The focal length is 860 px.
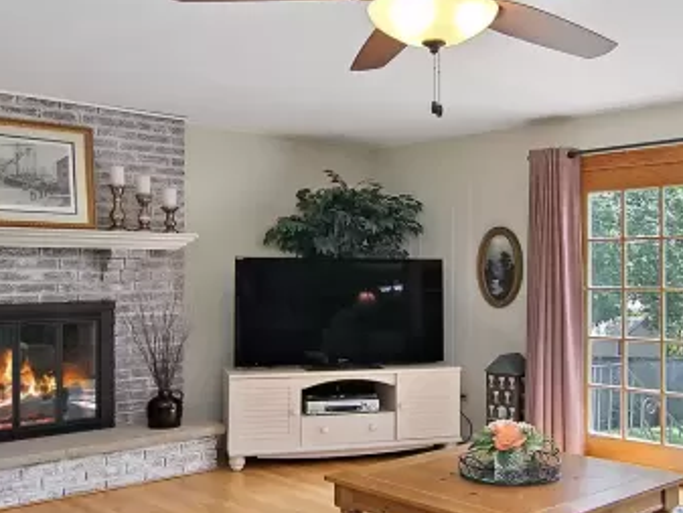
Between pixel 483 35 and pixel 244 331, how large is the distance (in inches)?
110

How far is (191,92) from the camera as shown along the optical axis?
487 centimetres

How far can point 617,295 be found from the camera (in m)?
5.12

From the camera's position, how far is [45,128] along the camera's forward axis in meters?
5.11

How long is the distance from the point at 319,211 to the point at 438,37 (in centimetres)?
358

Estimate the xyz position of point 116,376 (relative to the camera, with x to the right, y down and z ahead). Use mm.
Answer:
(-1350, 742, 5407)

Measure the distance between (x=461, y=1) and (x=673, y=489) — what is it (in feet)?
6.63

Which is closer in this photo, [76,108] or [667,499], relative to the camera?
[667,499]

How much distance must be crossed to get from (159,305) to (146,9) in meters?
2.61

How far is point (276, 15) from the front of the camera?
3383 mm

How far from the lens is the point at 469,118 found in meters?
5.40

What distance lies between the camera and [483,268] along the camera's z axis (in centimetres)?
591

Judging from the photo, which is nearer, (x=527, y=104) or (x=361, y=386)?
(x=527, y=104)

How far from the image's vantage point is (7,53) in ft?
13.5

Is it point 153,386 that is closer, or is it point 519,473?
point 519,473

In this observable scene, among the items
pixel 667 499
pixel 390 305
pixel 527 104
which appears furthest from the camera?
pixel 390 305

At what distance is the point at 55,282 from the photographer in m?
5.21

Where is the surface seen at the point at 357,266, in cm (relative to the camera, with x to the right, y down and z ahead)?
(13, 7, 580)

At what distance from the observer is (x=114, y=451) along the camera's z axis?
492 centimetres

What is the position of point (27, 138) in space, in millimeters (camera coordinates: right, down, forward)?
(-1721, -645, 5054)

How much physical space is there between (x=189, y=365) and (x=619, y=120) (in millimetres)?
3183

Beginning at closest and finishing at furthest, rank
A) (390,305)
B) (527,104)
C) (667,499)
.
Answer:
(667,499) → (527,104) → (390,305)

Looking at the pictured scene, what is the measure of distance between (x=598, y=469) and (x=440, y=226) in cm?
315
